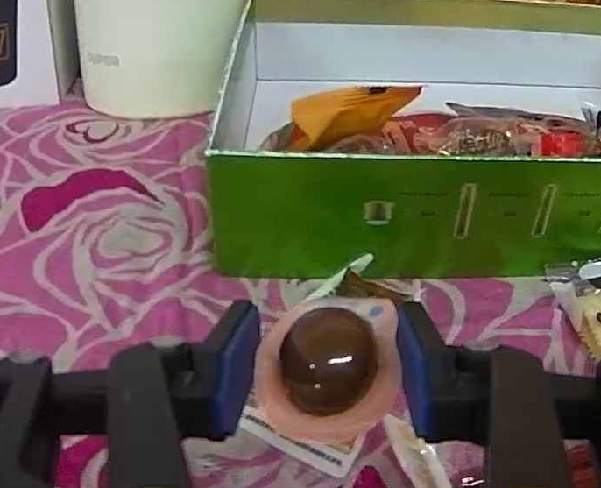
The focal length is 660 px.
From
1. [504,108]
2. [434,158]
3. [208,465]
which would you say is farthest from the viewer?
[504,108]

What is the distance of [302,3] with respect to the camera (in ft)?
1.33

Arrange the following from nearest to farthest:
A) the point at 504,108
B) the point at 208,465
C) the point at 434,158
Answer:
the point at 208,465 < the point at 434,158 < the point at 504,108

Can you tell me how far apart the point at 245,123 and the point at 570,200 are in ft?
0.64

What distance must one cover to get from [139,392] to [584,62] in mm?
430

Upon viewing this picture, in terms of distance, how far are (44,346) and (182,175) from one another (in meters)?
0.14

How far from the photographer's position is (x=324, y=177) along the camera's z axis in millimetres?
256

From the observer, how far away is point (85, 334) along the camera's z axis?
250 mm

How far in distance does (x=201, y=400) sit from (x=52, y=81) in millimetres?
386

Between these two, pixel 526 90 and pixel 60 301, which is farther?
pixel 526 90

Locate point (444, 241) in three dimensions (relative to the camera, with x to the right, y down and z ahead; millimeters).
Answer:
(61, -1, 275)

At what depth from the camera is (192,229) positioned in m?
0.31

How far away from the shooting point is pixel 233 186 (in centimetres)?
26.0

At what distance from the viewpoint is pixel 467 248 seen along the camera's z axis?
278 mm

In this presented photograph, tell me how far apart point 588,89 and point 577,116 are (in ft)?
0.14

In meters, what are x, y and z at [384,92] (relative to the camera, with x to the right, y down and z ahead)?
(0.039, -0.071, 0.299)

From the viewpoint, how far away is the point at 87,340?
24.8 centimetres

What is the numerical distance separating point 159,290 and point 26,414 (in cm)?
19.0

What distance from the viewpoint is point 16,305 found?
0.857ft

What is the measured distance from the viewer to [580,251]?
27.9 centimetres

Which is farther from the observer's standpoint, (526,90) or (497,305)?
(526,90)

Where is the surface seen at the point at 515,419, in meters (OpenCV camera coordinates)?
(0.027, 0.023, 0.080)

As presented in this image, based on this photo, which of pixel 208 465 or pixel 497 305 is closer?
pixel 208 465
